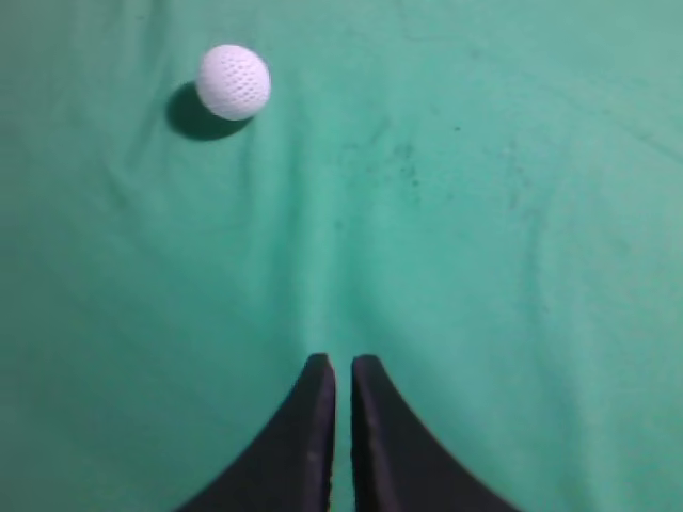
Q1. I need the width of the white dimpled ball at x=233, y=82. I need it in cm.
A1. Probably around 3.8 cm.

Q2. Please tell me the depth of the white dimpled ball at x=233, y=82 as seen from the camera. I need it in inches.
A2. Its depth is about 10.9 in.

